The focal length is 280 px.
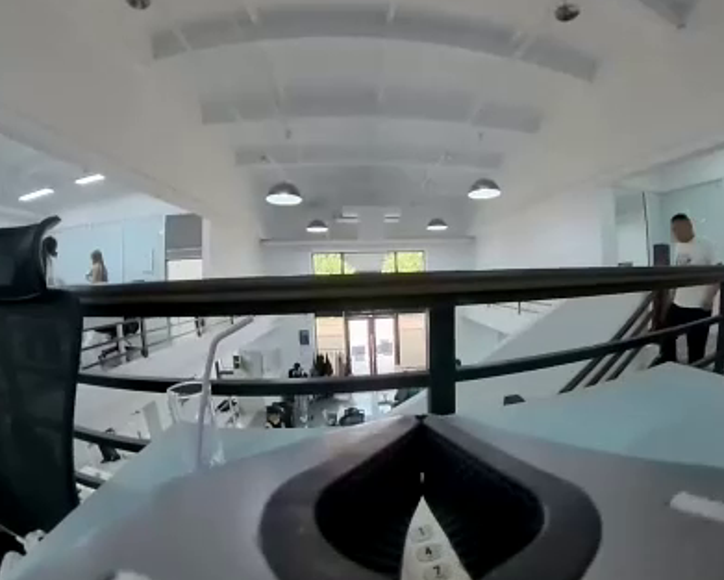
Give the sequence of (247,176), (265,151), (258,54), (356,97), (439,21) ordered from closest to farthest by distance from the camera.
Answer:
(439,21)
(258,54)
(356,97)
(265,151)
(247,176)

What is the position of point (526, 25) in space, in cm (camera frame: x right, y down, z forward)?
(168.3, -299.9, 199.9)

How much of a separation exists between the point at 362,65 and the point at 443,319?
392.4 centimetres

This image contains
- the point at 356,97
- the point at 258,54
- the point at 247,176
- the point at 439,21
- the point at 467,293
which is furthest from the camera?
the point at 247,176

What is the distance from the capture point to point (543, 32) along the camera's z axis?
2.006m

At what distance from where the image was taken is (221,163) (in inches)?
193.09

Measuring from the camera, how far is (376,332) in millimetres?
8133

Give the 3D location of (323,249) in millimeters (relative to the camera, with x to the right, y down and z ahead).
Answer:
(-931, -958, 6639)

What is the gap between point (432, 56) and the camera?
2782 mm

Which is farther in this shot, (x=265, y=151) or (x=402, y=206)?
(x=402, y=206)

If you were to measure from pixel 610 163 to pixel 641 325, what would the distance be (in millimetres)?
2270

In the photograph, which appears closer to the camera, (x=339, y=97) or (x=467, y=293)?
(x=467, y=293)

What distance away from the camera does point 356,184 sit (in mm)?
6249

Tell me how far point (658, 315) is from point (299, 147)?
6.164 metres

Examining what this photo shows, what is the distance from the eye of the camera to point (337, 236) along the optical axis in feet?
21.500

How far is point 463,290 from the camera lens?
0.551m

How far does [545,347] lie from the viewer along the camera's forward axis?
2.030 meters

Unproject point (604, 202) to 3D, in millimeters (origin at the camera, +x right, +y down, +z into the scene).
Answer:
(3490, -1283, 3002)

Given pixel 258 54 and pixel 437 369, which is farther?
pixel 258 54

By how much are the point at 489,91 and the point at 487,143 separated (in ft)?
4.447

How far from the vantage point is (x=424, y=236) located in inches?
249.52

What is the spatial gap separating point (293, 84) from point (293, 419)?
21.322 ft

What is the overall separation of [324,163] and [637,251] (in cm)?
603.4
